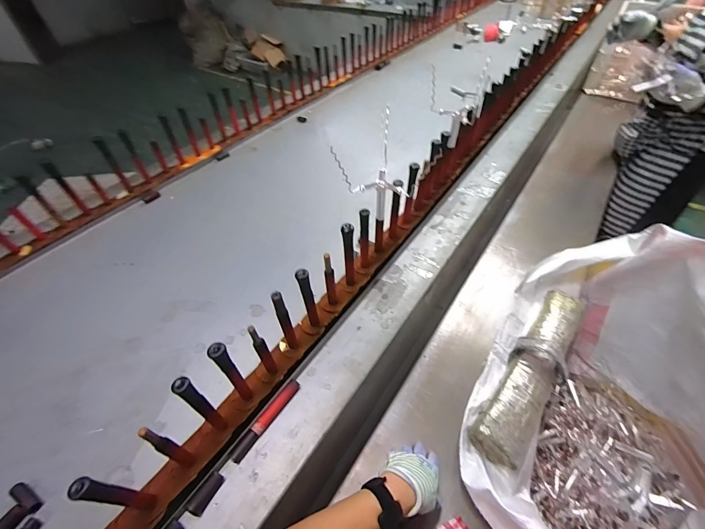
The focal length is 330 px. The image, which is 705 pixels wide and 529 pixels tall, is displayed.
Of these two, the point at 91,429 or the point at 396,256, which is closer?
the point at 91,429

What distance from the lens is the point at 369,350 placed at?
558 millimetres

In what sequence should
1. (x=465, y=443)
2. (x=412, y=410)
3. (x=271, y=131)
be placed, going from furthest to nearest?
(x=271, y=131)
(x=412, y=410)
(x=465, y=443)

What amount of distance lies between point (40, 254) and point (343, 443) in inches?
30.88

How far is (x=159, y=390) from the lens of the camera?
52.8cm

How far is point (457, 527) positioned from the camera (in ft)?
1.752

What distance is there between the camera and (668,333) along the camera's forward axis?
81.7 cm

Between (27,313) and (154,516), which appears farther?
(27,313)

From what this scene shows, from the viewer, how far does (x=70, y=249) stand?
2.554ft

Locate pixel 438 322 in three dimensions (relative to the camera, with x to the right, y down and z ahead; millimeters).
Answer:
(209, 141, 789)

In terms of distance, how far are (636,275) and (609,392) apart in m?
0.385

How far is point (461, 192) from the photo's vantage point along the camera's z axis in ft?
2.749

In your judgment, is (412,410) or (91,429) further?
(412,410)

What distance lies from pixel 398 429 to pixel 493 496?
0.187m

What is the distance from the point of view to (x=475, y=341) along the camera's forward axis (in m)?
0.745

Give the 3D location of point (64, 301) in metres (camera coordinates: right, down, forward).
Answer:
(-0.715, 0.092, 0.810)

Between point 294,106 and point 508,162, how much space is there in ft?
2.432

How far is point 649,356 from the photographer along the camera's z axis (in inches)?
35.08

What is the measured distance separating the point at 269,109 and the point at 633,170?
51.01 inches

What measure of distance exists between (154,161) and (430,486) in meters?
0.950

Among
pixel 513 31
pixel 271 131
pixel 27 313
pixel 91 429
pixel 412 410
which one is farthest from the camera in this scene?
pixel 513 31

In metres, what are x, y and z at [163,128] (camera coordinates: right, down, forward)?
(-0.482, -0.346, 0.834)

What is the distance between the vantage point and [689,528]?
2.397 ft
